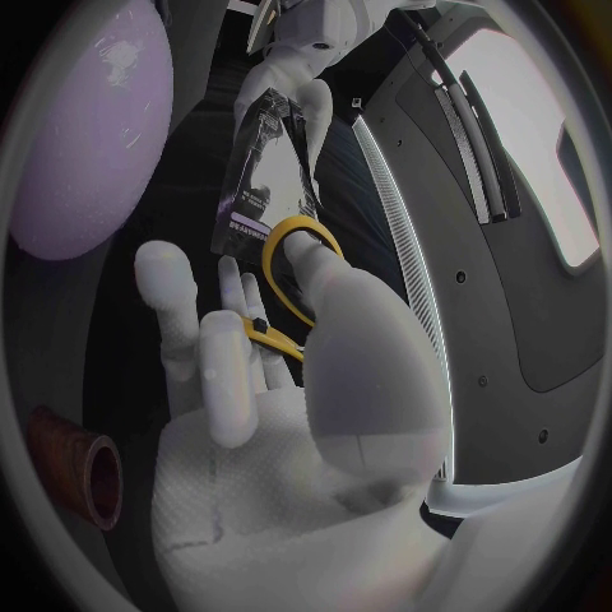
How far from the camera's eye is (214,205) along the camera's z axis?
64.2cm

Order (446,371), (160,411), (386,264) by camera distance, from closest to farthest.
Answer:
(160,411), (446,371), (386,264)

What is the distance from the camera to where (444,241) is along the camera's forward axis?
1068 millimetres

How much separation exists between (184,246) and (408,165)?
6.471 ft

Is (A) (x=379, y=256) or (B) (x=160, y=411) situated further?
(A) (x=379, y=256)

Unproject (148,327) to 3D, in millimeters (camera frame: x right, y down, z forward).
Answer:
(-478, 53, 412)

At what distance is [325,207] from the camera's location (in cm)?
106.8

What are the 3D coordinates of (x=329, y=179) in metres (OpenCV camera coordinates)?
(0.223, -0.792, 1.195)

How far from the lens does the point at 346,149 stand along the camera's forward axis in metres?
1.582

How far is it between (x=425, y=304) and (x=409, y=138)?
142.5 cm

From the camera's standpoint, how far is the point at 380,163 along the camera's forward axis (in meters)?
1.615

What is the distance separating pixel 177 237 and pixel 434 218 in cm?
175.8

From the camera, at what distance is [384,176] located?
1575mm

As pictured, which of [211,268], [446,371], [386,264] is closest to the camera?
[211,268]

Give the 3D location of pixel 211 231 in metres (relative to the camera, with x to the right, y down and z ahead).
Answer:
(-0.356, -0.236, 0.603)

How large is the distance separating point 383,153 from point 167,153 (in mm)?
2095

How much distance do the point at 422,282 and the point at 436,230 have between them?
15.09 inches

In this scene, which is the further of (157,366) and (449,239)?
(449,239)

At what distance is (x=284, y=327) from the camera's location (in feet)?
2.189

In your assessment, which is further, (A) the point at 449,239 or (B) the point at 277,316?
(A) the point at 449,239

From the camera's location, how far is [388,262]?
135.0cm

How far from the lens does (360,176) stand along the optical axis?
153.0 cm

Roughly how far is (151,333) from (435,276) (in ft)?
5.727
